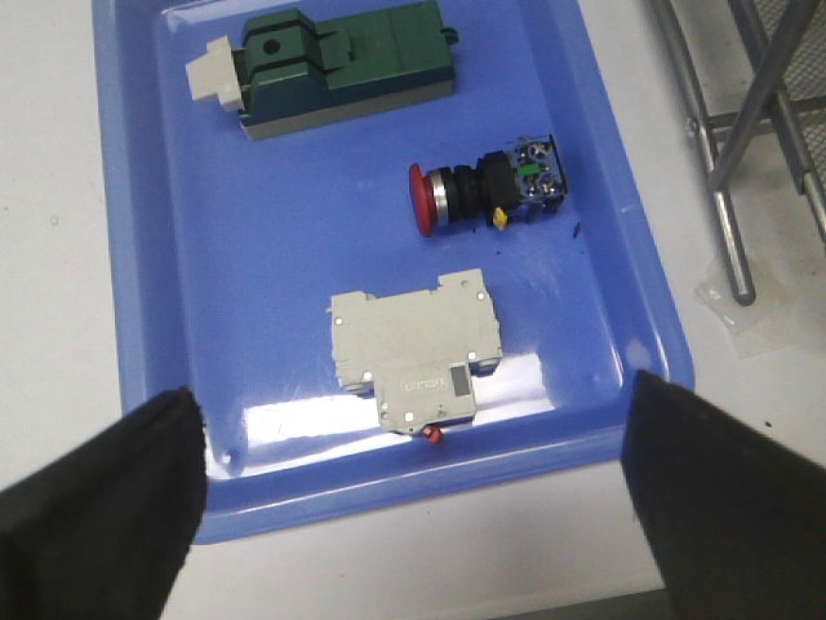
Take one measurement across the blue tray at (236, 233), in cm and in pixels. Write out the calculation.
Actual size ≈ 26.7 cm
Edge pixels: (114, 279), (631, 173)
Size in pixels = √((631 - 114)² + (279 - 173)²) = 528 px
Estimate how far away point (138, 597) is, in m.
0.09
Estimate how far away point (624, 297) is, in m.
0.31
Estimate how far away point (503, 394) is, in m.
0.32
